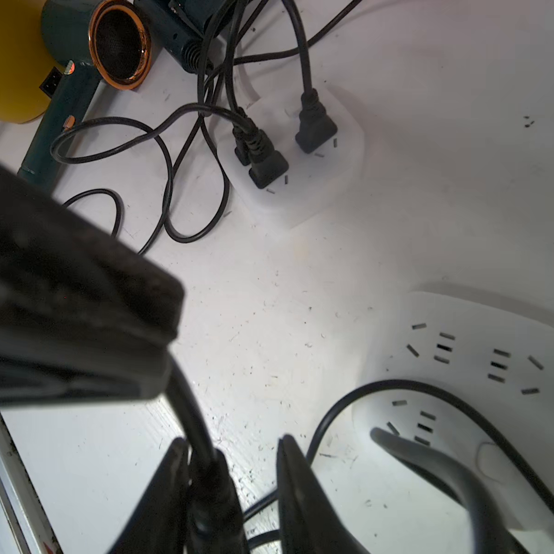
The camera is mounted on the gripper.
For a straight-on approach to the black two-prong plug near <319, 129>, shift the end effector 58 mm to the right and 75 mm up.
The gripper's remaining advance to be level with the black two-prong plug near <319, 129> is 171 mm.
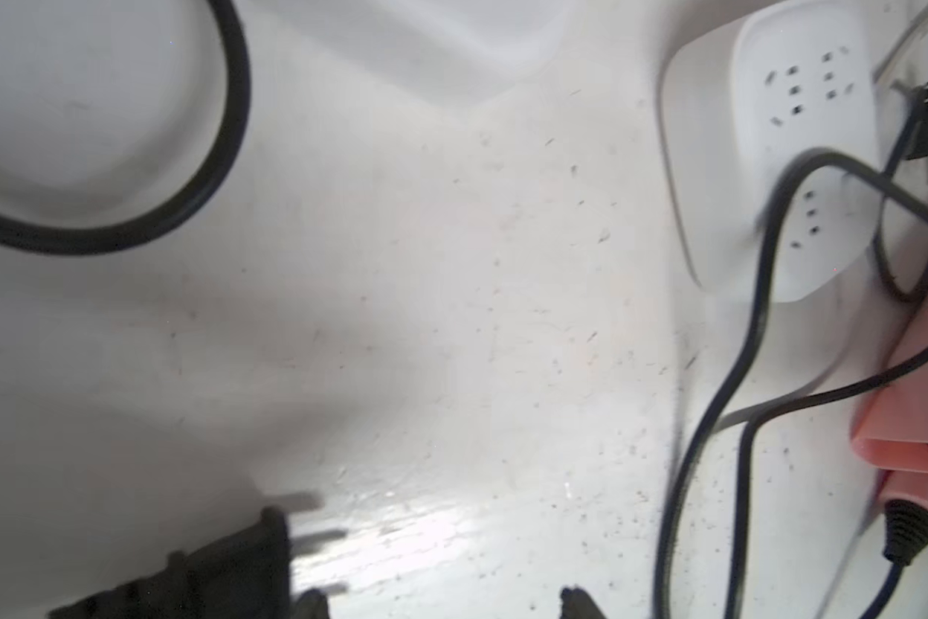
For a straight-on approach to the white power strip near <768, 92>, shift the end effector 109 mm to the right and 78 mm up.
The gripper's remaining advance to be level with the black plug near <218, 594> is 11 mm.
